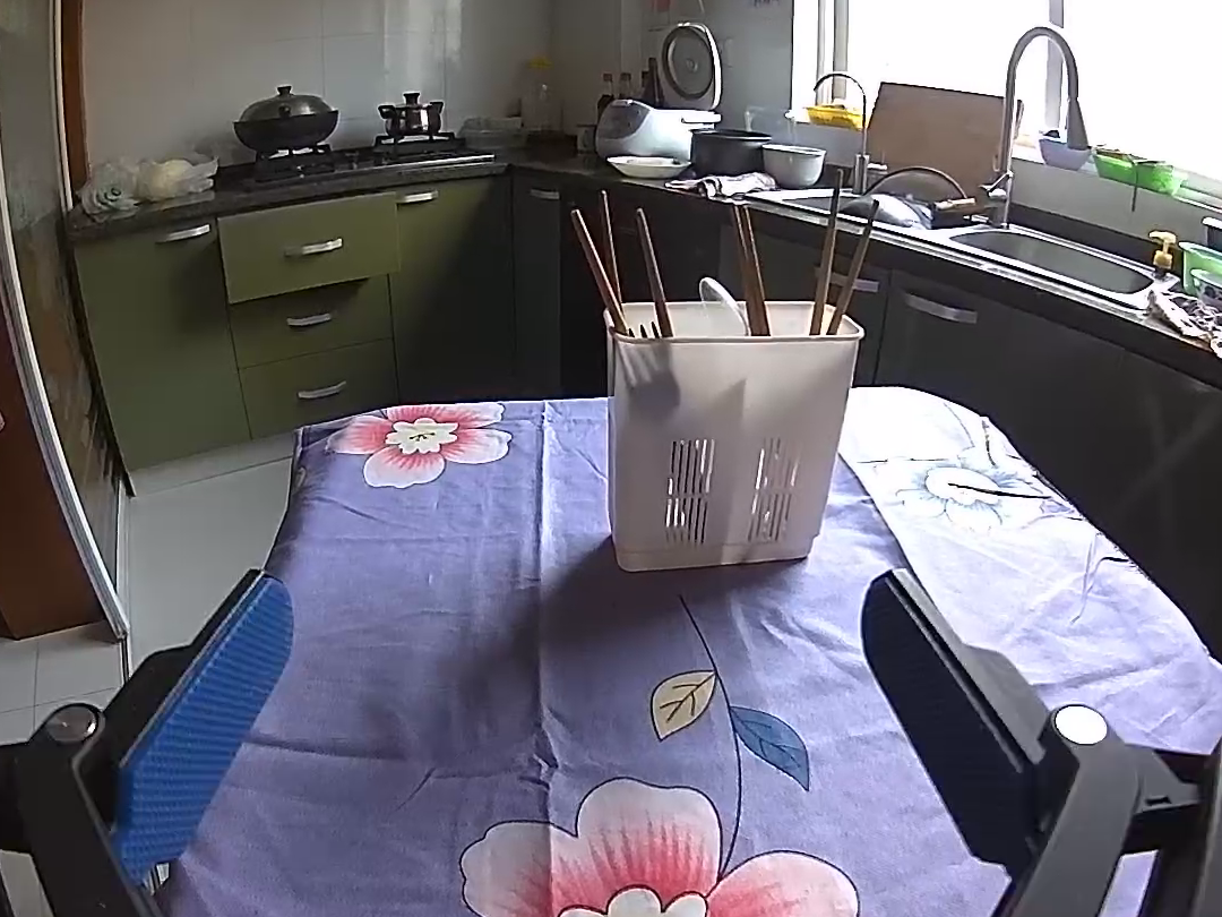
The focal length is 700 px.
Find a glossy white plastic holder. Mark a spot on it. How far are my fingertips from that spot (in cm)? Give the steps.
Where the fingertips would meet: pixel (574, 567), depth: about 13.1 cm
Glossy white plastic holder: pixel (723, 423), depth: about 39.1 cm
Forward = object depth - fingertip depth = 39.1 - 13.1 = 26.0 cm
Right of the fingertips: about 8.4 cm
Down from the fingertips: about -1.3 cm
Total distance = sqrt(forward^2 + right^2 + down^2) = sqrt(26.0^2 + 8.4^2 + (-1.3)^2) = 27.4 cm
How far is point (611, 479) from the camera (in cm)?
42.3
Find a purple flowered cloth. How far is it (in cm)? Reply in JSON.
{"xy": [566, 832], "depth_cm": 26.3}
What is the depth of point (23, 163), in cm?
109.7
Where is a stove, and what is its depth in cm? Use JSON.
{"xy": [396, 157], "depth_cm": 201.5}
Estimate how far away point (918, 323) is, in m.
0.998
